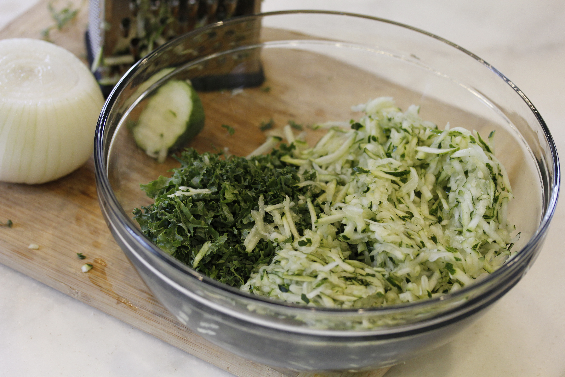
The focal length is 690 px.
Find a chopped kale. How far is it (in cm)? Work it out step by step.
Location: (220, 210)
Opposite edges: (145, 234), (315, 178)
Size in pixels = √((315 - 145)² + (234 - 178)²) = 179 px
Real size ≈ 9.4 cm
Depth = focal length · real size / size in pixels = 690 · 9.4 / 179 = 36.2 cm
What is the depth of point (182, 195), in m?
0.360
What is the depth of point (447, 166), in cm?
37.6
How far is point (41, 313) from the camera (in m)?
0.377
